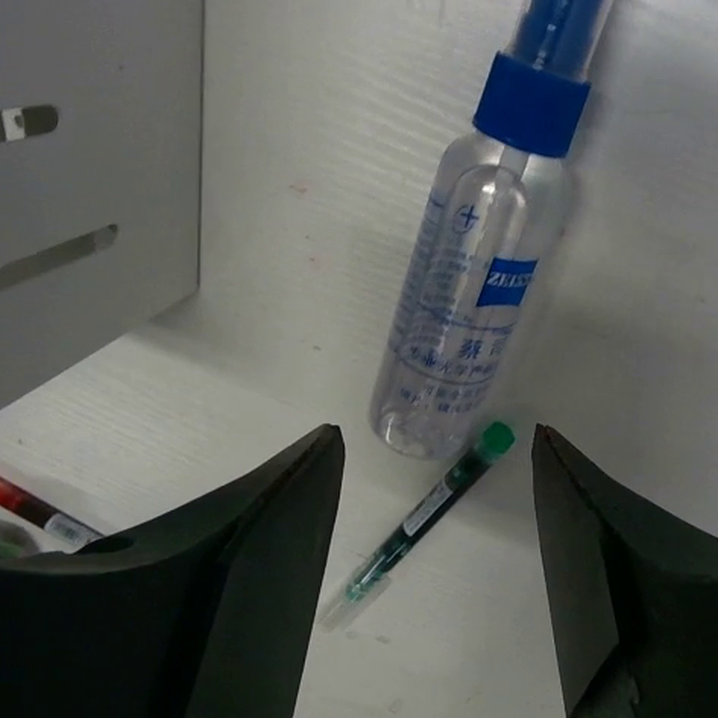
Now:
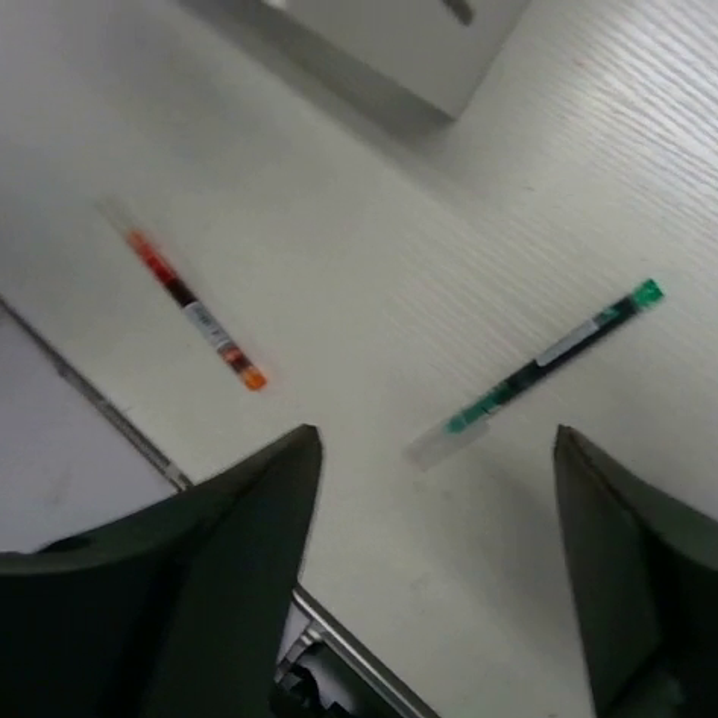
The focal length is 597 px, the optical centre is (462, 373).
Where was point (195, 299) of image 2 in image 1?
[54, 512]
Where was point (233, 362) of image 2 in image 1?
hidden
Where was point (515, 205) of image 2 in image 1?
[306, 374]
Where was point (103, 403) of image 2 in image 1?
hidden
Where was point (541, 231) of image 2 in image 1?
[348, 397]
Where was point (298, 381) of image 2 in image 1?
hidden
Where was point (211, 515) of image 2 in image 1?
on the gripper
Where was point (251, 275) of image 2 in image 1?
[88, 483]
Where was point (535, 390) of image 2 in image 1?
[417, 551]
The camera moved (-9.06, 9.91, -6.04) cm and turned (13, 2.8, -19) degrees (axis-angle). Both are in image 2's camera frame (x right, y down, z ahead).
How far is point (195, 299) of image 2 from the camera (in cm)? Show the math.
Same point in image 1: (54, 512)
Lens distortion: small
Without the rotation = (54, 512) rotated by (-13, -2.8, 19) degrees = (-64, 506)
Parallax in x = -64 − 195 = -259 px
Pixels from centre = -64 − 462 = -526 px
Depth = (focal length × move right − pixels from centre × move ahead) / parallax = (597 × (-9.06) − (-526) × (-6.04)) / (-259) = (-5408.82 − 3177.04) / (-259) = -8585.86 / (-259) = 33.2 cm
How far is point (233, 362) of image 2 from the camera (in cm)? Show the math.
Same point in image 1: hidden, so can't triangulate
Depth ≈ 31.6 cm
